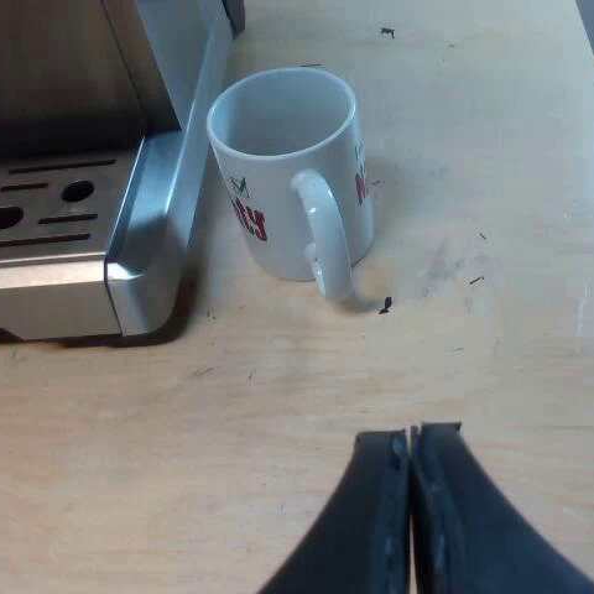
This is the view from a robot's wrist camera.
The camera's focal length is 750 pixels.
the mug maximum length (metres) = 0.123
the mug measured width (metres) = 0.077
depth at the mug (metres) = 0.391
measured depth of the machine (metres) = 0.418
